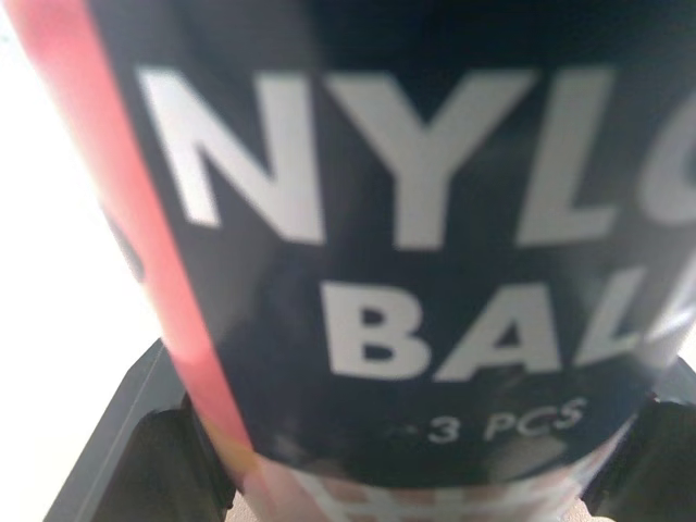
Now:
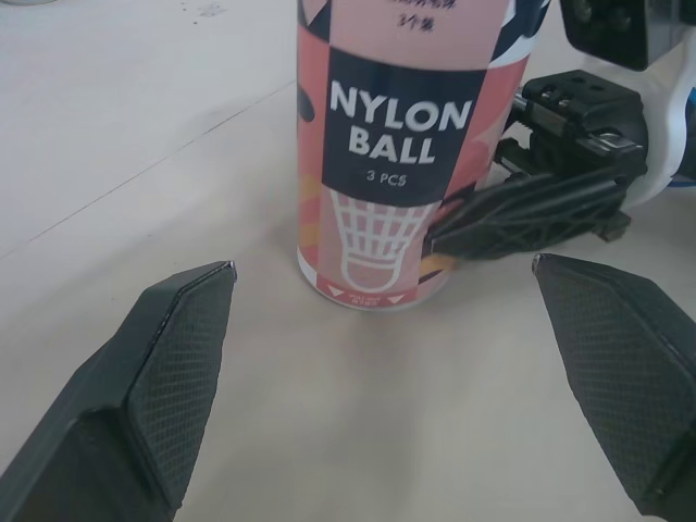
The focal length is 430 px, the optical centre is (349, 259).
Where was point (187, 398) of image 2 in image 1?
on the gripper
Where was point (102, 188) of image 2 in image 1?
out of view
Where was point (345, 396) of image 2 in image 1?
out of view
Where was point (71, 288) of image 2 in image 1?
out of view
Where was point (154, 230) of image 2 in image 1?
out of view
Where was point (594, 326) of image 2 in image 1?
on the gripper
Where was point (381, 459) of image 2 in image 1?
out of view
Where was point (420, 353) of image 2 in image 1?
out of view
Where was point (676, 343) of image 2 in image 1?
on the gripper
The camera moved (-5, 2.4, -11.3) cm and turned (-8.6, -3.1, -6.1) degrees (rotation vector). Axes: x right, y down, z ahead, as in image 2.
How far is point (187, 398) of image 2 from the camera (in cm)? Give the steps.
Same point in image 1: it moves with the camera, so can't triangulate
Depth ≈ 7.1 cm
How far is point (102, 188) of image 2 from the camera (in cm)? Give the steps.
Same point in image 1: out of view, so can't triangulate
Depth ≈ 22.6 cm
